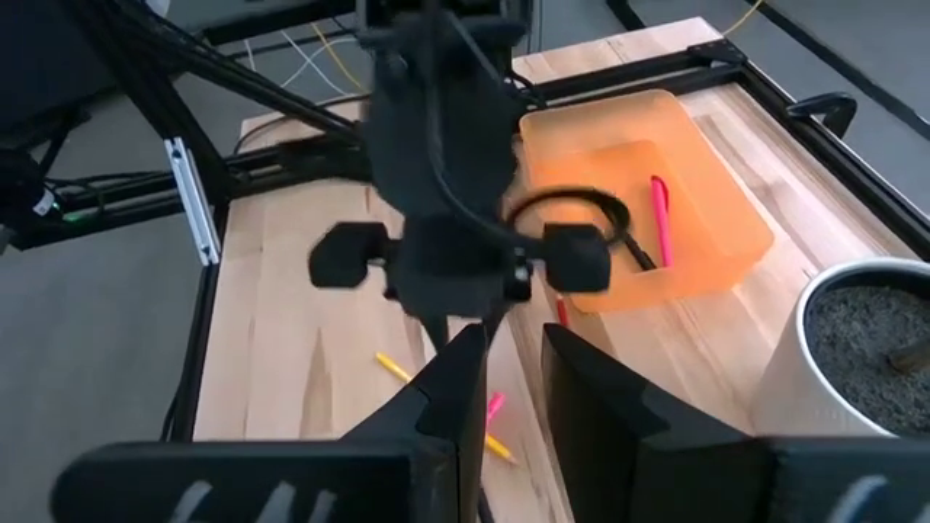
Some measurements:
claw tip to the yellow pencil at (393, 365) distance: 37 centimeters.
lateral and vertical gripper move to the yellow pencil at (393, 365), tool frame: Left: 9 centimeters / down: 20 centimeters.
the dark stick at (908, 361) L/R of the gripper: Right.
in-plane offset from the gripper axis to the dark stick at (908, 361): Right: 25 centimeters / down: 10 centimeters.
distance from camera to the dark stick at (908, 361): 28 centimeters.
